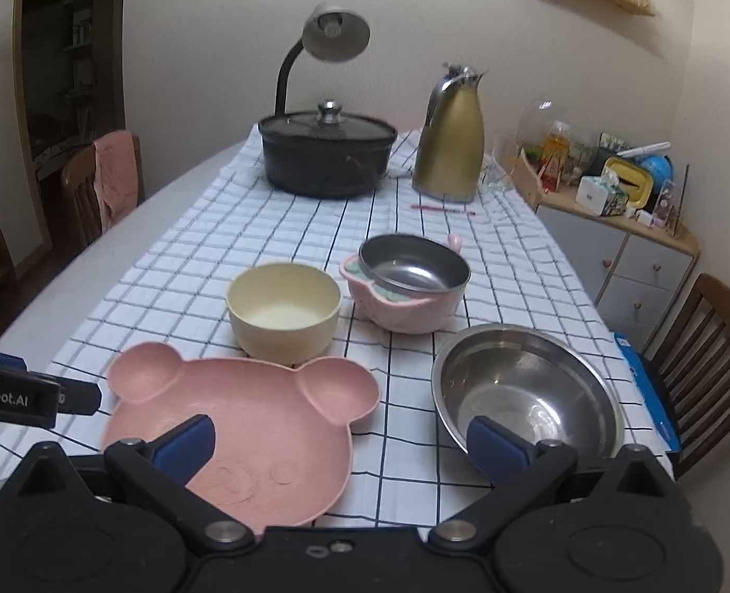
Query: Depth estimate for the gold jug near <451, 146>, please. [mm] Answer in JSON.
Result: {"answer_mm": 716}
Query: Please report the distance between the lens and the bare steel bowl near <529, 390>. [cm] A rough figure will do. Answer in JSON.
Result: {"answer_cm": 37}
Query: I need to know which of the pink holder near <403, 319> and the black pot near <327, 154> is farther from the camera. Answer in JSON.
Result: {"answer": "black pot"}
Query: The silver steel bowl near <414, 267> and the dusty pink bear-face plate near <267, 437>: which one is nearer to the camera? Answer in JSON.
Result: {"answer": "dusty pink bear-face plate"}
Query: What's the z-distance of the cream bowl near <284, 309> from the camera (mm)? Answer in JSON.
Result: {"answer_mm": 416}
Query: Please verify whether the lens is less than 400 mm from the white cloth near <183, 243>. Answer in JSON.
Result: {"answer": false}
